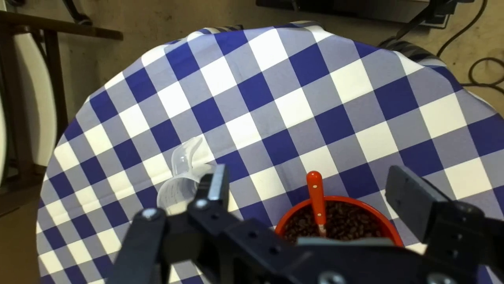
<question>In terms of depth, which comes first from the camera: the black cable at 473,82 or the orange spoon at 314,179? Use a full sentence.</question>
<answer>In the depth comparison of the black cable at 473,82 and the orange spoon at 314,179, the closer one is the orange spoon.</answer>
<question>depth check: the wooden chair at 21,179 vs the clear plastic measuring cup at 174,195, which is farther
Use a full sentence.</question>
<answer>Comparing the clear plastic measuring cup at 174,195 and the wooden chair at 21,179, the more distant object is the wooden chair.</answer>
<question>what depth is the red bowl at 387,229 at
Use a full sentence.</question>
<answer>The red bowl at 387,229 appears at a camera distance of 0.347m.</answer>
